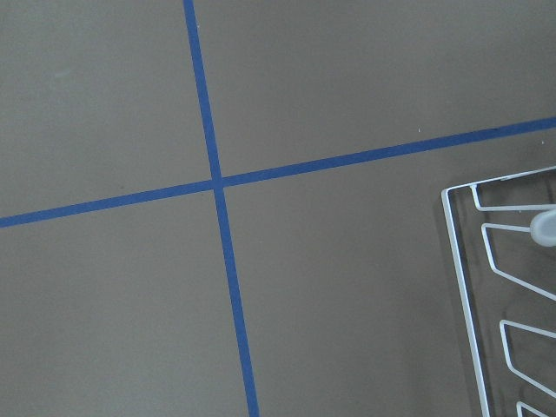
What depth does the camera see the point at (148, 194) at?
It's 40.8 centimeters away.

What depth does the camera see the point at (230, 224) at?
It's 39.9 centimeters away.

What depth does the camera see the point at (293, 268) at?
It's 39.1 centimeters away.

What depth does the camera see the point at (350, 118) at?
It's 39.0 centimeters away.

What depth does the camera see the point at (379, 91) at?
It's 38.8 centimeters away.

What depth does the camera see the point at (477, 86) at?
It's 37.8 centimeters away.

